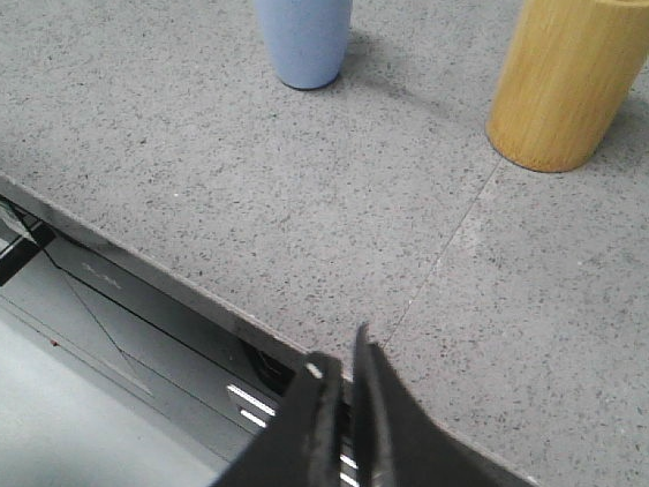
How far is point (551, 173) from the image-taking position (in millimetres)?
398

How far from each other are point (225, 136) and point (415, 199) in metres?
0.150

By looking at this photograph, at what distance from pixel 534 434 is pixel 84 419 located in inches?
43.66

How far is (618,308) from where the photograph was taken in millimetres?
337

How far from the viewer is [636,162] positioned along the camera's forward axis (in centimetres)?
40.4

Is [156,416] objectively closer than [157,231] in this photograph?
No

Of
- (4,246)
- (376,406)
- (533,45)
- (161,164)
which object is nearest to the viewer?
(376,406)

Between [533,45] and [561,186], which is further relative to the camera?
[561,186]

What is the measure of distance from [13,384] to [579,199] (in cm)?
124.0

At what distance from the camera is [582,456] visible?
0.951 ft

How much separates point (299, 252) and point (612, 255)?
0.652 feet

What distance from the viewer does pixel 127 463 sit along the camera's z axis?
1.140 meters

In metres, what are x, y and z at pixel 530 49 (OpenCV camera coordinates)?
(0.121, -0.114, 0.333)

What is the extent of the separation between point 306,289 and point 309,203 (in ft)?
0.221

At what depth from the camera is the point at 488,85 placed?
453 millimetres

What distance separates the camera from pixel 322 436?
3.23 inches

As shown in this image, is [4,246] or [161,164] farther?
[4,246]

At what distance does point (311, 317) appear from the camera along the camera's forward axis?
337 millimetres

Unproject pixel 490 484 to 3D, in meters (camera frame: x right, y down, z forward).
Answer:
(0.020, 0.029, 0.069)

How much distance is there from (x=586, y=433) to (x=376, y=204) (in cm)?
18.3

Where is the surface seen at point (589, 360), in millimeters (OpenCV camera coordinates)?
(149, 66, 319)

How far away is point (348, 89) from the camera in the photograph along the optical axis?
0.453 metres

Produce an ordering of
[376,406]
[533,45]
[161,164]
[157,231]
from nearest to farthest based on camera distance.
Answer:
[376,406], [533,45], [157,231], [161,164]
